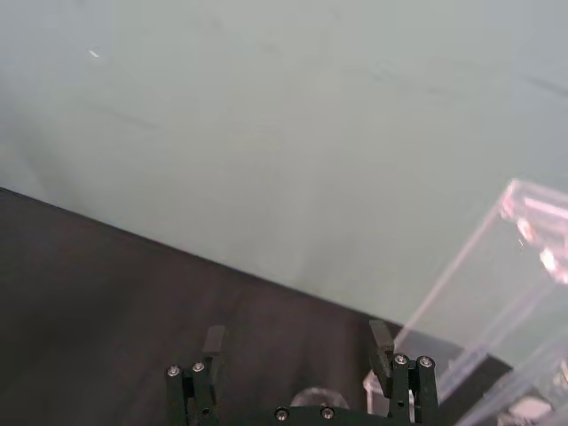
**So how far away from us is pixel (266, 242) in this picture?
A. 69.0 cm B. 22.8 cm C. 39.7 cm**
A

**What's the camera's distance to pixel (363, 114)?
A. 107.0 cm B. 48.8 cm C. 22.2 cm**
B

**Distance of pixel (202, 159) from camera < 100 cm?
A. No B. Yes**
B

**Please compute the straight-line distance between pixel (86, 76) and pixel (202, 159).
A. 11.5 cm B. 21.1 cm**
B

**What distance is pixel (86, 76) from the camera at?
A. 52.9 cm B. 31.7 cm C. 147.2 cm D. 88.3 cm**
A

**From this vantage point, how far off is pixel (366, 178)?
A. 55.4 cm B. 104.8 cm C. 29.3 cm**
A

